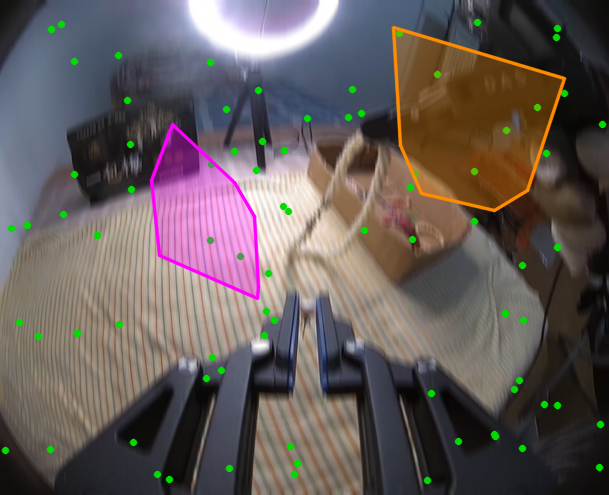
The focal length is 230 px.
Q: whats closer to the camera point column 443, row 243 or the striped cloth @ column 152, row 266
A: The striped cloth @ column 152, row 266.
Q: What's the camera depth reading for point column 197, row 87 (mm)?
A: 852 mm.
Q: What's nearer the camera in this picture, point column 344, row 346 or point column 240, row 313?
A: Point column 344, row 346.
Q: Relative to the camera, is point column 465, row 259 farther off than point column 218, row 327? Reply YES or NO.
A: YES.
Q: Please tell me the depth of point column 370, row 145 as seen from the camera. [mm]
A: 436 mm.
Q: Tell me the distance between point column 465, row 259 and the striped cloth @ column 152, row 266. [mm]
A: 482 mm.
